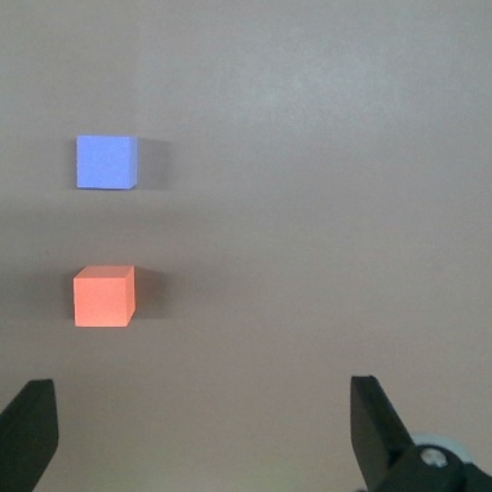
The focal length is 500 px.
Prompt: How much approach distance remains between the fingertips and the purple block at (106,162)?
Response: 42.5 cm.

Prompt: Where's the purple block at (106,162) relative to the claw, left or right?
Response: Left.

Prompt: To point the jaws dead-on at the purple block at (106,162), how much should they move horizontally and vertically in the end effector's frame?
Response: Left: 13.6 cm, then up: 6.1 cm.

